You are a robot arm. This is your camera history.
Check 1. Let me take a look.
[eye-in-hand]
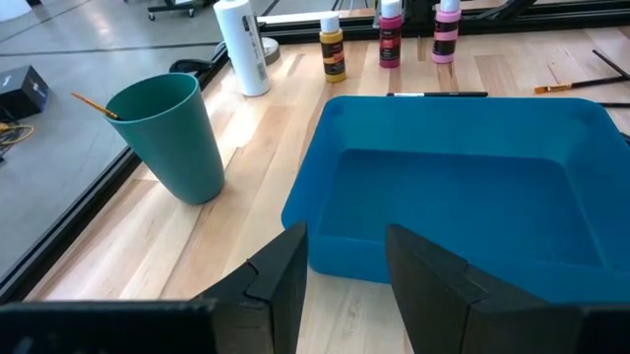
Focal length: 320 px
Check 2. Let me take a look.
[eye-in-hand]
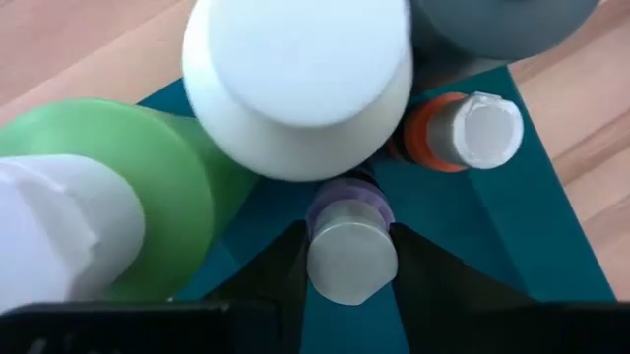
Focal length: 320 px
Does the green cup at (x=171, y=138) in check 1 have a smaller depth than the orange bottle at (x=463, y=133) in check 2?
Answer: no
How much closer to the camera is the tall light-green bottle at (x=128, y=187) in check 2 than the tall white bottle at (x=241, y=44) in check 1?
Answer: 39.4 centimeters
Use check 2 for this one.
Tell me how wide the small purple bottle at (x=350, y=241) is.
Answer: 2.3 centimeters
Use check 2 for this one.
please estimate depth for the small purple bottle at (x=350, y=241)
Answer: 8.7 centimeters
